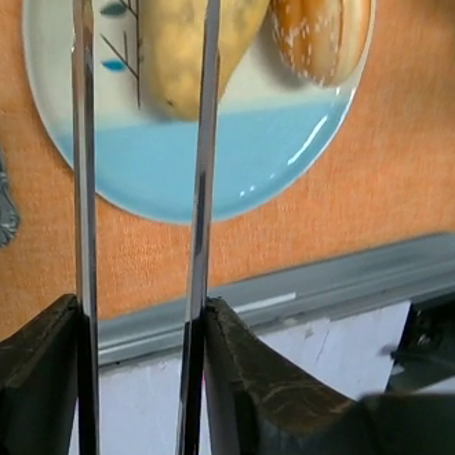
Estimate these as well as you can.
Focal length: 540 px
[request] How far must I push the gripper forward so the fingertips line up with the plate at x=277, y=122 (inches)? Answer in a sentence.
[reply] Along where the gripper points, the separation between its tips and the plate at x=277, y=122 is 7.4 inches.
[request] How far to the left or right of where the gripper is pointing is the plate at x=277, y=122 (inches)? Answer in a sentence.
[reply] Taken left-right from the claw, the plate at x=277, y=122 is located 2.9 inches right.
